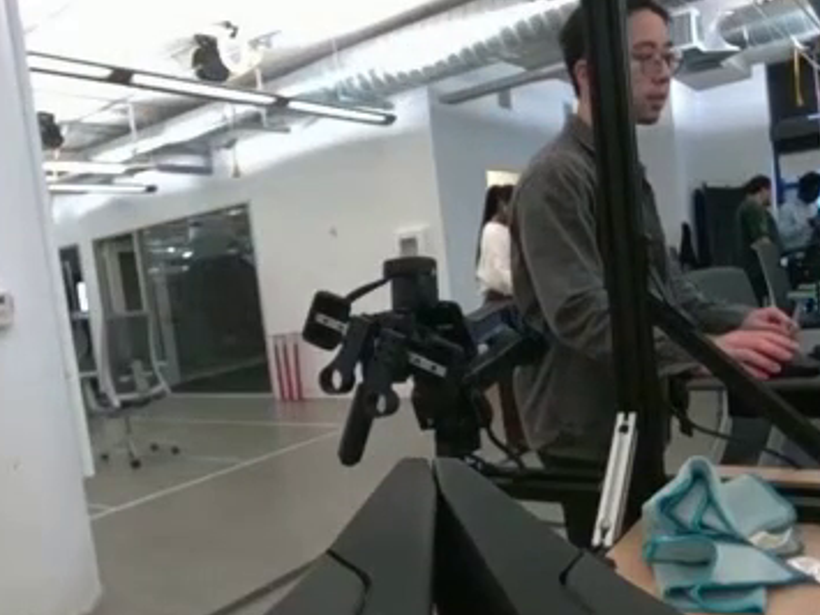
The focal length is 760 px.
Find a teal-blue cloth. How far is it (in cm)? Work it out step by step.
Pixel: (721, 525)
Endpoints: (645, 536), (798, 536)
Size in pixels = 798 − 645 = 153 px
Actual size ≈ 13.9 cm
Distance = focal length × actual size / size in pixels = 760 × 13.9 / 153 = 69.0 cm
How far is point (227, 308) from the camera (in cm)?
610.4
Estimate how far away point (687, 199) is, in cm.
554.1
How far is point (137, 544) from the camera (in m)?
3.505
